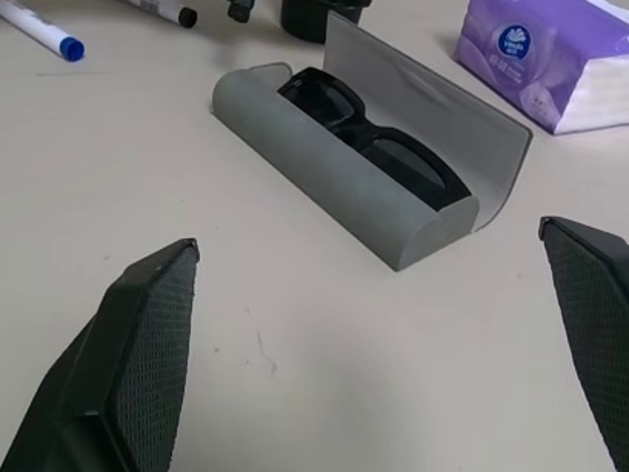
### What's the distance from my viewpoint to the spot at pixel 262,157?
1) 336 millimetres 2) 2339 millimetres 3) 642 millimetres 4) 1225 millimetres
1

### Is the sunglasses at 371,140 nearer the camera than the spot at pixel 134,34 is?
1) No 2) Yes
2

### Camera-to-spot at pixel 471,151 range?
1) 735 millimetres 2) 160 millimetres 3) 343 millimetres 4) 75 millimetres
3

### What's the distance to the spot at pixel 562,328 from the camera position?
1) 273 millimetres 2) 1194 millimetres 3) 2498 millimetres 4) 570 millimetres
1

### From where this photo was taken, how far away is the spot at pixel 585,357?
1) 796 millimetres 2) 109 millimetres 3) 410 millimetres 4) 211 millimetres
2

